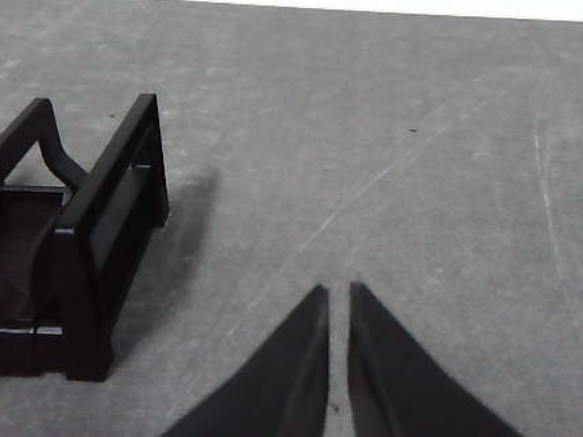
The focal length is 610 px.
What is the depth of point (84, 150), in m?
0.413
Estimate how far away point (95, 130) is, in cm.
43.8
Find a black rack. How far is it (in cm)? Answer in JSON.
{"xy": [0, 312], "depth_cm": 24.5}
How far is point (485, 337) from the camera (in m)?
0.289
